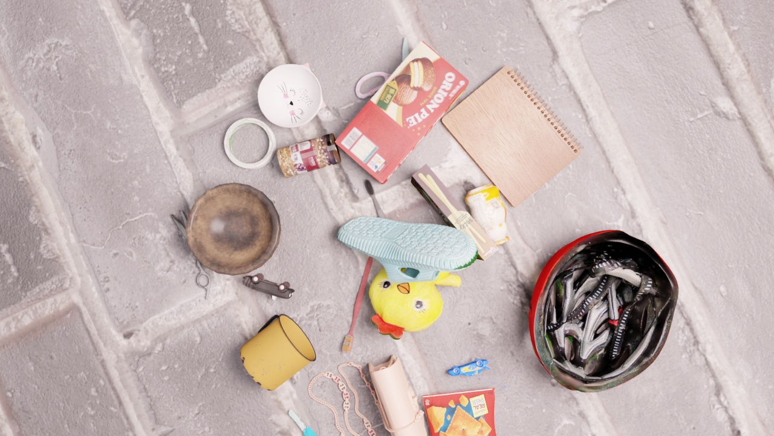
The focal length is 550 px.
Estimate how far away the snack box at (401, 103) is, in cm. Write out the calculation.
Opposite edges: (446, 61), (357, 164)
Actual span ≈ 24.2 cm
Span in pixels = √((446 - 357)² + (164 - 61)²) = 136 px
Distance from the camera = focal length × actual span / span in pixels = 550 × 24.2 / 136 = 97.9 cm
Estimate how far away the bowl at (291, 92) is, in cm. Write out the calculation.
Opposite edges: (257, 95), (322, 96)
Actual span ≈ 11.9 cm
Span in pixels = √((322 - 257)² + (96 - 95)²) = 65 px
Distance from the camera = focal length × actual span / span in pixels = 550 × 11.9 / 65 = 100.7 cm
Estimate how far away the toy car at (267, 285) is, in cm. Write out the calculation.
Opposite edges: (243, 277), (293, 293)
Actual span ≈ 9.4 cm
Span in pixels = √((293 - 243)² + (293 - 277)²) = 52 px
Distance from the camera = focal length × actual span / span in pixels = 550 × 9.4 / 52 = 99.4 cm
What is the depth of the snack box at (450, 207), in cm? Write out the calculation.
Opposite edges: (417, 171), (491, 255)
Actual span ≈ 19.6 cm
Span in pixels = √((491 - 417)² + (255 - 171)²) = 112 px
Distance from the camera = focal length × actual span / span in pixels = 550 × 19.6 / 112 = 96.2 cm
